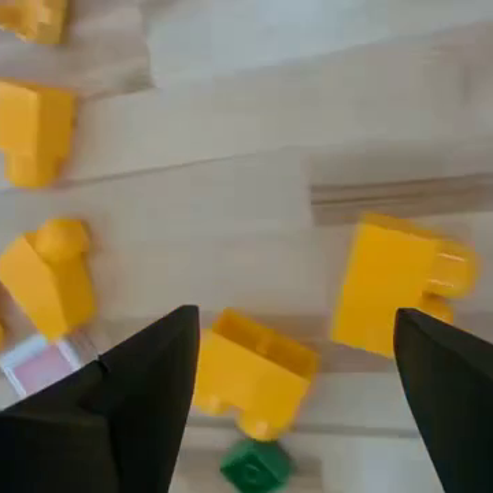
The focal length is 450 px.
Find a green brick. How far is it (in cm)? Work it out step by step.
Location: (258, 463)
Endpoints: (221, 466), (292, 466)
Span in pixels = 292 - 221 = 71 px
Physical span: about 4.6 cm
Depth = focal length * physical span / span in pixels = 450 * 4.6 / 71 = 29.2 cm
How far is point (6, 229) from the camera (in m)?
0.306
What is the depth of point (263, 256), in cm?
25.9
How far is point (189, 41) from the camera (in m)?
0.236
